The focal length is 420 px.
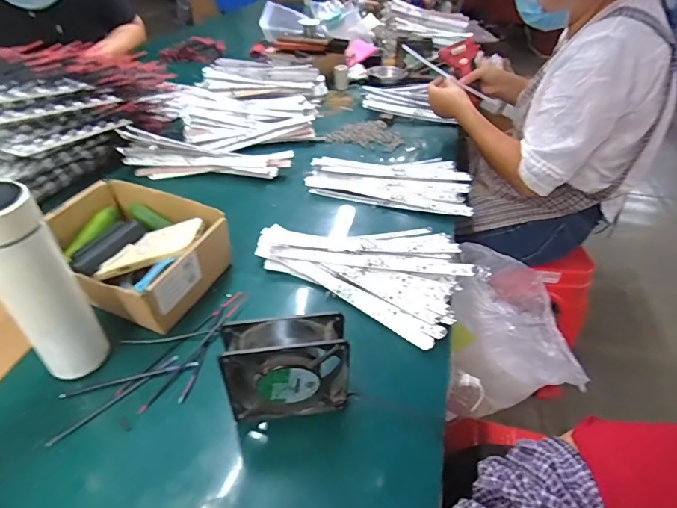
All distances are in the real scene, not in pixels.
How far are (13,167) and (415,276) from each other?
2.200 feet

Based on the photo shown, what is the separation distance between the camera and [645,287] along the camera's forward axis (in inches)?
61.68

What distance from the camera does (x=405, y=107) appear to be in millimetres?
1130

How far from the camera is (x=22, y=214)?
36.9 cm

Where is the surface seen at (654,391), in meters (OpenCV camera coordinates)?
(1.005, 0.439, 1.350)

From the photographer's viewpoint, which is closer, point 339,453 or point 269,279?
point 339,453

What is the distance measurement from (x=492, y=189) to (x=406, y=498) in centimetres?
77.4

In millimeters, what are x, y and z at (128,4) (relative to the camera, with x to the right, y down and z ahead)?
(-649, -769, 1309)

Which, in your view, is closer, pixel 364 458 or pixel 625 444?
pixel 625 444

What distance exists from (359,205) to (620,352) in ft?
3.854

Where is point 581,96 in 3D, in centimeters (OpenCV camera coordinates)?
(43.2, -27.9, 75.3)

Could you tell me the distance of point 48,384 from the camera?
47.2cm

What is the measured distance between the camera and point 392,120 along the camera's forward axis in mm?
1072

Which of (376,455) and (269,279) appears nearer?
(376,455)

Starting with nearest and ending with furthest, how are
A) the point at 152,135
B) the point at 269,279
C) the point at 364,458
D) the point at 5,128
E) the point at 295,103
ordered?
the point at 364,458 → the point at 269,279 → the point at 5,128 → the point at 152,135 → the point at 295,103

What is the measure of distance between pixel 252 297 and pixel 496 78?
0.785m

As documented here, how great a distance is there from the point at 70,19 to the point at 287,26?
633mm

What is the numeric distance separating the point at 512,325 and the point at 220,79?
0.915 metres

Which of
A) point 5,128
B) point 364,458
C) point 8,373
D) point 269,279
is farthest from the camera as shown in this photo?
point 5,128

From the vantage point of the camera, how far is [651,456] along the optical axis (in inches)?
11.98

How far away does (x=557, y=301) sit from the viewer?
106.6cm

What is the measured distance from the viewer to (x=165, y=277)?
0.504m

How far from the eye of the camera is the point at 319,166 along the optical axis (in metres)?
0.809
